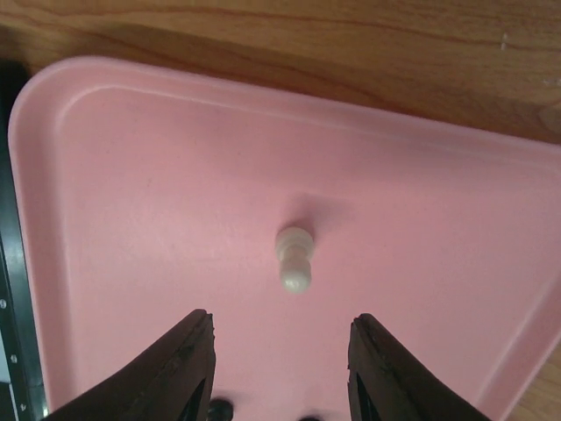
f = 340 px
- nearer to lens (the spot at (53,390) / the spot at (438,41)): The spot at (438,41)
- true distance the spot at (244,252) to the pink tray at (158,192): 42 millimeters
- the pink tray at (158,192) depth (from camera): 132 millimeters
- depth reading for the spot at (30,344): 150 millimeters
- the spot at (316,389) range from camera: 176 millimeters
